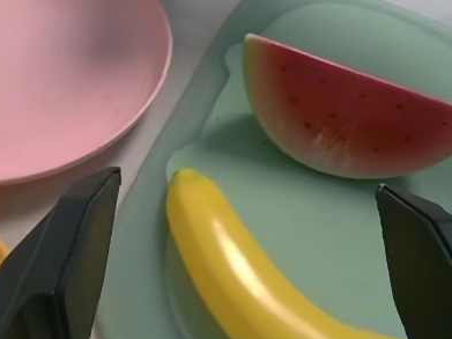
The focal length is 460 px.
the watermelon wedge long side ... 11.3 cm
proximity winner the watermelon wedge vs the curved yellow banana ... The curved yellow banana
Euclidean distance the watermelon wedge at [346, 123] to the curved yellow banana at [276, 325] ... 11.4 cm
